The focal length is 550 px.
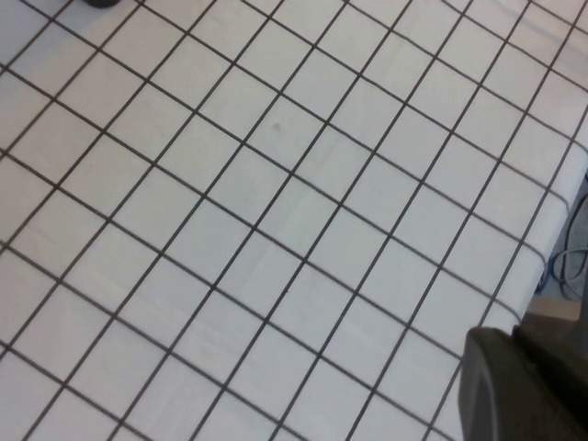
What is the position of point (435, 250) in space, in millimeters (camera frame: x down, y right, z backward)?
(16, 100, -384)

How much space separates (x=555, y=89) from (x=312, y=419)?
0.306 m

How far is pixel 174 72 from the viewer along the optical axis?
39.8 centimetres

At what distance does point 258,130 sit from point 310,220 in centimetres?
7.5

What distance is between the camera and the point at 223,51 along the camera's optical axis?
1.332 feet

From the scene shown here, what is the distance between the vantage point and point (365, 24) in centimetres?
42.5

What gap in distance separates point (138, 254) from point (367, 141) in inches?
7.00

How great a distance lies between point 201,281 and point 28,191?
0.127m

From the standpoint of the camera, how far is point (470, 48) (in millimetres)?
431

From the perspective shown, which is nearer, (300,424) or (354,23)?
(300,424)

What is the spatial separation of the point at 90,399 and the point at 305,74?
26.2 centimetres

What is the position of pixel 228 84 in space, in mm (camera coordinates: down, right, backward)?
(-103, -45, -399)

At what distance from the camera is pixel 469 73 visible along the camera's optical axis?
425mm

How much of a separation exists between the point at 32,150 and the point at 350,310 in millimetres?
236

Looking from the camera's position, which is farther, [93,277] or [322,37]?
[322,37]

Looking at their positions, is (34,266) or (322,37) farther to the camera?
(322,37)

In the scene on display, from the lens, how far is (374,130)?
40.2cm

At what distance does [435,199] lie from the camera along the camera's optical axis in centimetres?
39.4

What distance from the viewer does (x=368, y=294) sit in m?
0.370

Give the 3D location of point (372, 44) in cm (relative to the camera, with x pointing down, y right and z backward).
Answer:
(-13.9, 6.2, -42.1)

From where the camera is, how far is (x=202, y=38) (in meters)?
0.407
